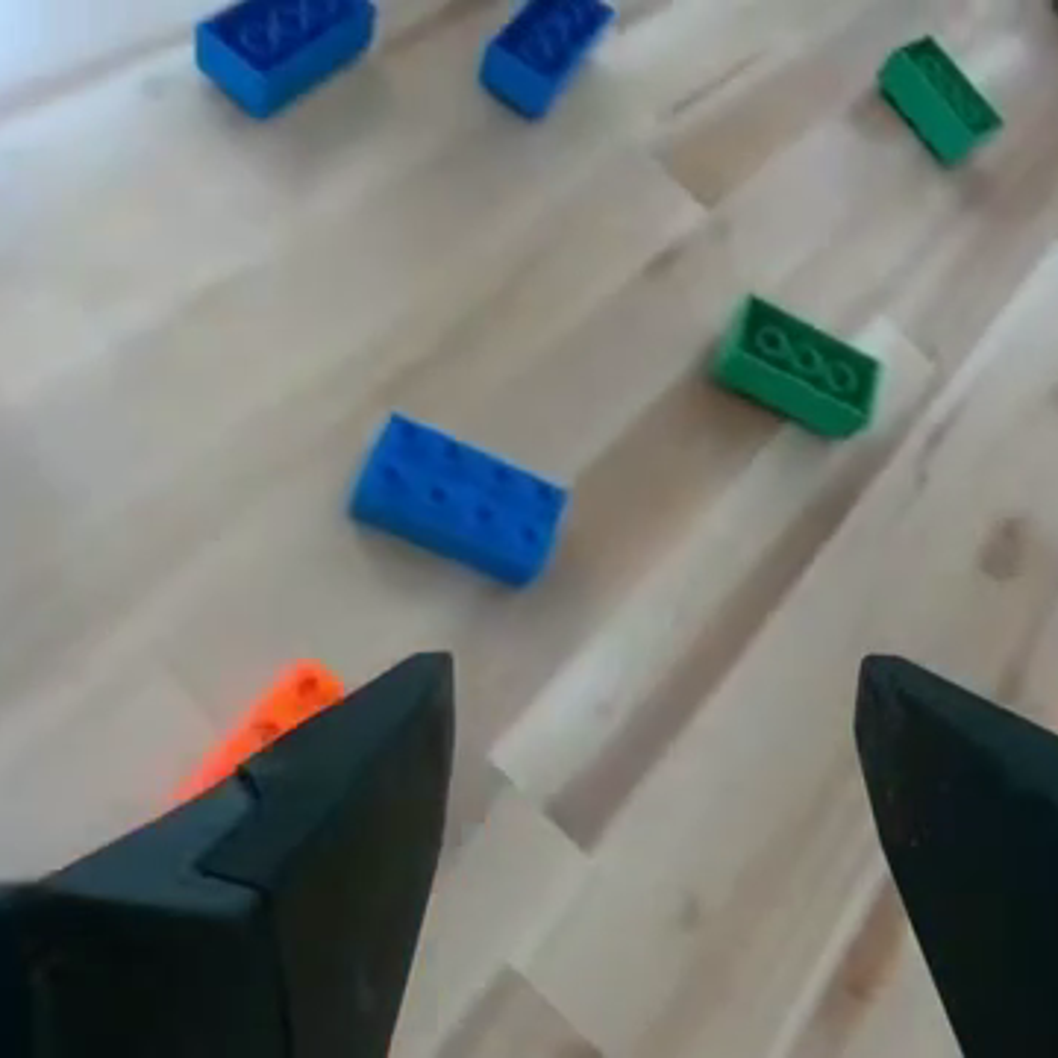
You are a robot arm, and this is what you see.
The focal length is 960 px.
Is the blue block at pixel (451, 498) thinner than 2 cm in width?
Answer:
no
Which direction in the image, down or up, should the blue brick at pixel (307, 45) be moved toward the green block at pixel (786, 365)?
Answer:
down
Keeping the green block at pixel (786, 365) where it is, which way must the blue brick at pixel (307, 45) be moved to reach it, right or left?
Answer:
right
